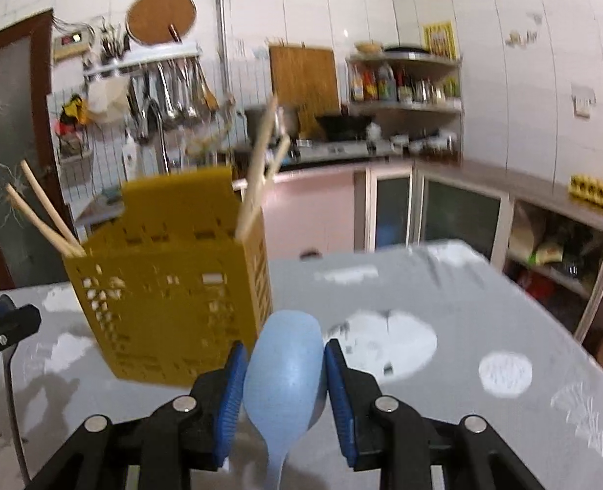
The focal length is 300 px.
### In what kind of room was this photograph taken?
The photograph was taken in a kitchen with tiled walls.

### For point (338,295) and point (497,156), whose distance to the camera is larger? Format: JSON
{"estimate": "point (497,156)"}

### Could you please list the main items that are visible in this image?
Visible items include a light blue spoon, a gripper with blue-tipped fingers, a yellow perforated holder, wooden sticks, hanging utensils, cutting boards, a wok and shelves of containers.

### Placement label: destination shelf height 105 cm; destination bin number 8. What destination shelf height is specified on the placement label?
The specified destination shelf height is 105 cm.

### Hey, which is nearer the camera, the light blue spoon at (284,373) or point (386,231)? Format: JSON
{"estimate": "light blue spoon at (284,373)"}

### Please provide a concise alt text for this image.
A robotic gripper holds a light blue spoon above a grey table, beside a yellow utensil holder.

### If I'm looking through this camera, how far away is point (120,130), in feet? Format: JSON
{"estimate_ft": 4.0}

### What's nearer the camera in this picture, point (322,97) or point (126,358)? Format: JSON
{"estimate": "point (126,358)"}

